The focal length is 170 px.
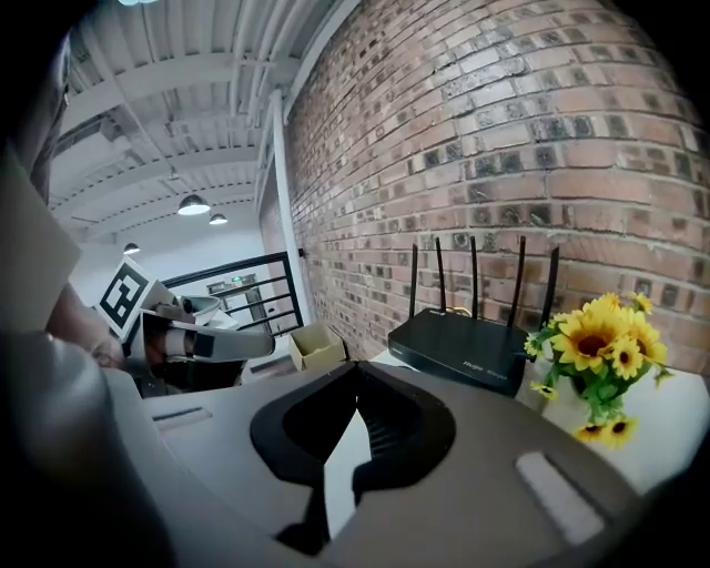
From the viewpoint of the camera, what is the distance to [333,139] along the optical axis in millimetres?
743

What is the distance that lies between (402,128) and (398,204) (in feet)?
0.87

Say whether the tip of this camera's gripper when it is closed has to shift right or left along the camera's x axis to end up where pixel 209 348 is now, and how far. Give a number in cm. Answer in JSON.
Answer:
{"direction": "left", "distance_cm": 12.1}

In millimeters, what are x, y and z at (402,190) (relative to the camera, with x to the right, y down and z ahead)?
(156, -306, 509)

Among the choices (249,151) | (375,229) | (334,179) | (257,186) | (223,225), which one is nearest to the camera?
(375,229)

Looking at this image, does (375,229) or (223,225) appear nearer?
(375,229)

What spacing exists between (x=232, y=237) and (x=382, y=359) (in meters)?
5.31

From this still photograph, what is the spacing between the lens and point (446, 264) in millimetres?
451

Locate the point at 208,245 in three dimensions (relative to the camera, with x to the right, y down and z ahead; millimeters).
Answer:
(-4016, -965, 3618)

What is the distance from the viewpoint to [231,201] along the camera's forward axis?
12.476ft

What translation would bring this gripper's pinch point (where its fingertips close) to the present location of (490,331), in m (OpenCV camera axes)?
(0.277, 0.047, 0.166)

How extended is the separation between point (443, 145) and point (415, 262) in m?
0.34

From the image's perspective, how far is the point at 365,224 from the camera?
716mm

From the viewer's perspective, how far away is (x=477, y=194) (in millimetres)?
327

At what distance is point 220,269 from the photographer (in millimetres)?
1194

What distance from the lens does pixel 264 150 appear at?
1.95 m

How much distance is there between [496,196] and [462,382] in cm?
39.4

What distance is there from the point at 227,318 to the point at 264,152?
8.909 feet

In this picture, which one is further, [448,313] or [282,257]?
[282,257]

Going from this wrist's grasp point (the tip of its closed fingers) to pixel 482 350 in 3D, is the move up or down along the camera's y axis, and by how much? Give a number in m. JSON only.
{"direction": "down", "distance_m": 0.065}

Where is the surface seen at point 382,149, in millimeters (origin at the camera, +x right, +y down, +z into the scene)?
(98, -489, 520)

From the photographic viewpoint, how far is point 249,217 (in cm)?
420.8

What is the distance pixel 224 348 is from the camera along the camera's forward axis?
0.12 m

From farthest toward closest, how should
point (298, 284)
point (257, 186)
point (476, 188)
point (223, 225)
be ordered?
point (223, 225) → point (257, 186) → point (298, 284) → point (476, 188)

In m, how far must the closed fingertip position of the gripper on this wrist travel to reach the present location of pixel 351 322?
0.99

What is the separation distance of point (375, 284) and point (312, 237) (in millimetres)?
796

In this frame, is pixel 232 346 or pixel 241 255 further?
pixel 241 255
